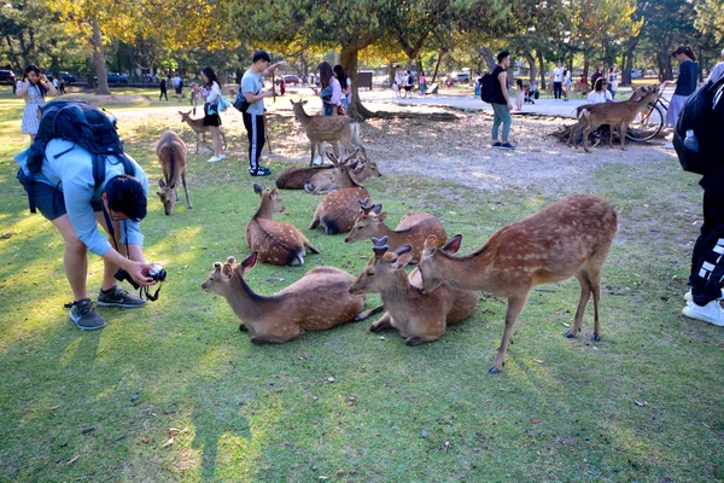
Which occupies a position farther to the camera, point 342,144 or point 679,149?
point 342,144

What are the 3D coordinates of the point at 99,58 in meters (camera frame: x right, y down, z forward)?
(-15.28, -10.64, 31.64)

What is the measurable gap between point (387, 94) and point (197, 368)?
36303 millimetres

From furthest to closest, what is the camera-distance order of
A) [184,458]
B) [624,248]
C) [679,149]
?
[624,248] > [679,149] > [184,458]

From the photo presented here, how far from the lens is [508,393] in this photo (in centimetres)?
347

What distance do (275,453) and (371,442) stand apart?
53cm

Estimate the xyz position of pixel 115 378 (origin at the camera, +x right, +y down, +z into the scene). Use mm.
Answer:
(-1669, 926, 3676)

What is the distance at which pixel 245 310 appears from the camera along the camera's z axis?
4141mm

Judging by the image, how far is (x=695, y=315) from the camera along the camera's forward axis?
171 inches

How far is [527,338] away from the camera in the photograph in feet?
13.6

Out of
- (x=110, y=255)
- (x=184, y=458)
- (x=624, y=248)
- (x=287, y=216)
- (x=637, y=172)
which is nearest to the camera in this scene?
(x=184, y=458)

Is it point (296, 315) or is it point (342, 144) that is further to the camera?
point (342, 144)

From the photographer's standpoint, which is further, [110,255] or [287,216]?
[287,216]

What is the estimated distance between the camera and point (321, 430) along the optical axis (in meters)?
3.14

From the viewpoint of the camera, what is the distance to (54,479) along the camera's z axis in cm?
282

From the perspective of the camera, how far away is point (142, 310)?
15.2 feet

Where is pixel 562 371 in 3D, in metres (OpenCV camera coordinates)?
(1.37, 0.89, 3.71)

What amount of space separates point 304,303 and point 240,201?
433 centimetres

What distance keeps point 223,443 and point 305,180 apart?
6.25 metres

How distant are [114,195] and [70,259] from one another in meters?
1.23

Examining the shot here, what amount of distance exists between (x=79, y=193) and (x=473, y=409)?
113 inches

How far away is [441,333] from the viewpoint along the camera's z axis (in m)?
4.12

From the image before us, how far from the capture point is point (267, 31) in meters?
12.6
